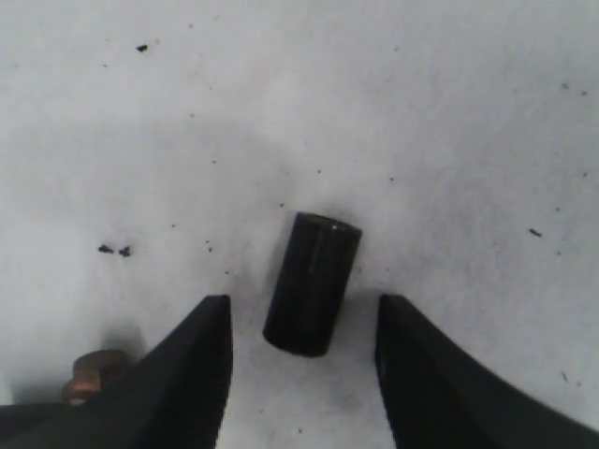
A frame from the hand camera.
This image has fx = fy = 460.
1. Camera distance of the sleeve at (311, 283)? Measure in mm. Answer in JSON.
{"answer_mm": 112}
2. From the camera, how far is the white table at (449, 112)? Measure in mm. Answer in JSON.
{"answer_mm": 119}
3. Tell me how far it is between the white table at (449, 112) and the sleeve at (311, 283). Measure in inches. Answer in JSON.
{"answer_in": 2.2}
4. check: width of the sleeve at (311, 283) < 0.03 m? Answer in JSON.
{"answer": true}
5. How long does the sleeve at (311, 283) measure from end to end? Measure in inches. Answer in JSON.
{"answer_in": 1.4}
